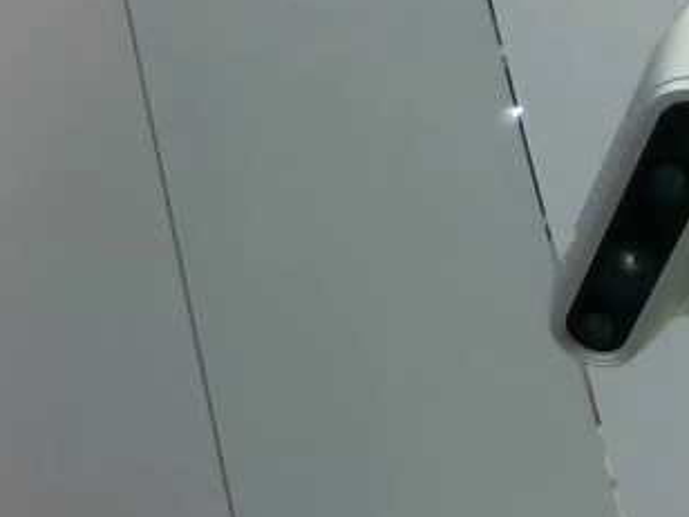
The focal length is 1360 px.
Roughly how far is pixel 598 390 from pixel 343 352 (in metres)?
0.302

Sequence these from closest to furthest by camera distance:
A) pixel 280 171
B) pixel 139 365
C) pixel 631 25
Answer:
1. pixel 139 365
2. pixel 280 171
3. pixel 631 25

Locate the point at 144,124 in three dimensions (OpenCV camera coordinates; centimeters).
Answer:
(-9.9, -6.6, 66.7)

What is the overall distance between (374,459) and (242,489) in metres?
0.118

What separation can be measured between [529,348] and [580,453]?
0.083m

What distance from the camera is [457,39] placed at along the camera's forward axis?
0.976 metres

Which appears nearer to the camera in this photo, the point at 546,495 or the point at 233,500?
the point at 233,500

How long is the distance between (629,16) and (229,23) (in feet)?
1.127

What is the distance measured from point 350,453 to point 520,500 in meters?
0.178

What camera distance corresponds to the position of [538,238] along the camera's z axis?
3.246 feet

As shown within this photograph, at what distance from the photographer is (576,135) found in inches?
39.08

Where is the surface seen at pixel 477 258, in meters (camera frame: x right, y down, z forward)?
(0.087, 0.000, 0.910)

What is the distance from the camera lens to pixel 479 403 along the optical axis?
860 mm

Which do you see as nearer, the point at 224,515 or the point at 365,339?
the point at 224,515

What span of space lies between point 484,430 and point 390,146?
0.612 feet

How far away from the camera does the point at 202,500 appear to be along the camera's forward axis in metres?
0.621

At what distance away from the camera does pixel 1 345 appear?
1.794 ft

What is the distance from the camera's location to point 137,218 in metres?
0.642

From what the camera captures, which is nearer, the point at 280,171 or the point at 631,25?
the point at 280,171

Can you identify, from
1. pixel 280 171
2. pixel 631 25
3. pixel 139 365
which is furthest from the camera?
pixel 631 25

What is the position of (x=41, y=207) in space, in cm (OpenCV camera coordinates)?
(-13.3, -2.3, 59.0)

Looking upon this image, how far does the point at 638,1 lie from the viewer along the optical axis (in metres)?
0.974

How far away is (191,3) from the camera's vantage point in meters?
0.731
